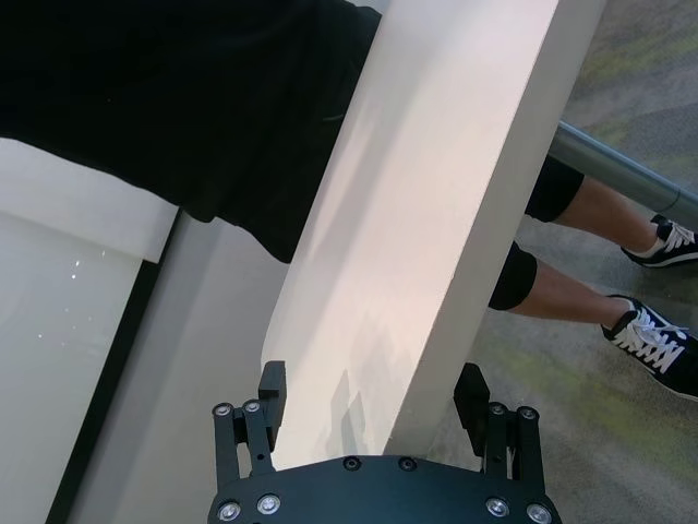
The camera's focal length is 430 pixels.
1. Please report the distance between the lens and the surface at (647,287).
36.1 inches.
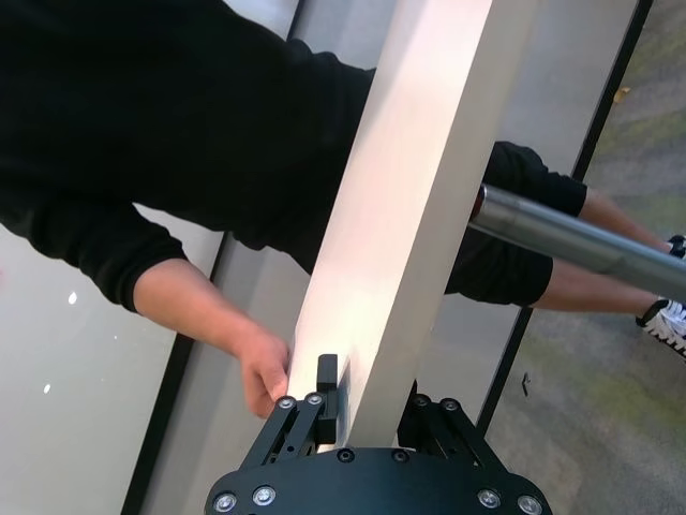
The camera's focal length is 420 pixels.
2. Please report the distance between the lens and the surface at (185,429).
50.2 inches.
